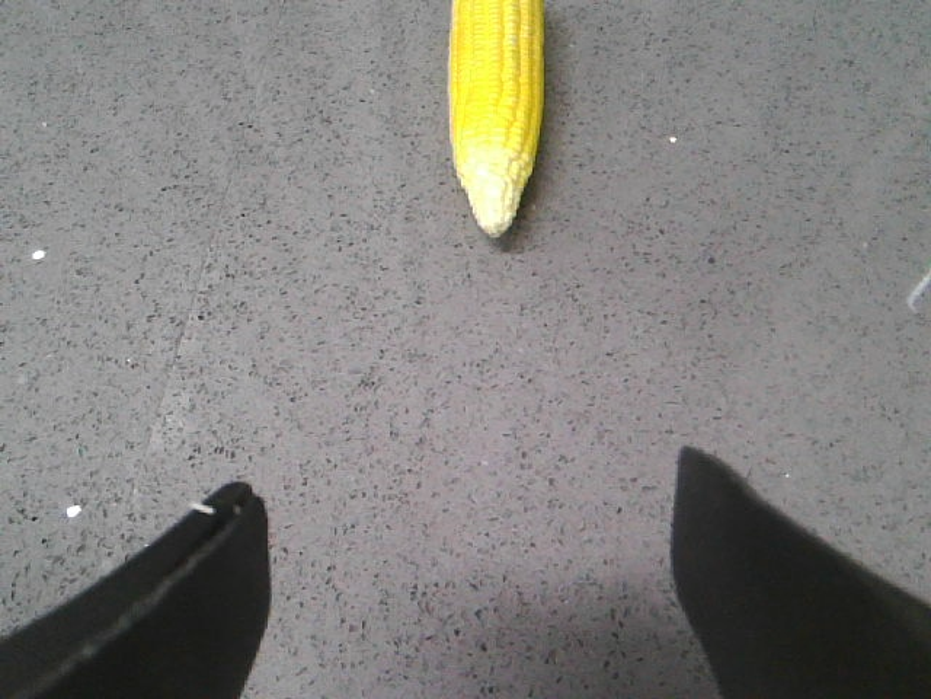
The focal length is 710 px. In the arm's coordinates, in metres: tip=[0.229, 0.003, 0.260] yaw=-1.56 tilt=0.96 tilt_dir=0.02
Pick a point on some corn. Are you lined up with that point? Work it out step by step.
Corn: pixel (496, 35)
Spot straight below the gripper: (492, 685)
Gap right in the picture ≈ 0.013 m
Gap up in the picture ≈ 0.281 m
Picture right, in the arm's axes = (cos(yaw), sin(yaw)) = (cos(-1.56), sin(-1.56)) = (0.011, -1.000)
Picture up, in the arm's axes = (-sin(yaw), cos(yaw)) = (1.000, 0.011)
Move = gap right × picture right + gap up × picture up = 0.013 × (0.011, -1.000) + 0.281 × (1.000, 0.011) = (0.281, -0.010) m
New position = tip + move = (0.229, 0.003) + (0.281, -0.010) = (0.510, -0.007) m
Distance to move = √(0.281² + (-0.010)²) = 0.281 m
Lined up (within 0.02 m)? 0.281 ≥ 0.02, so no
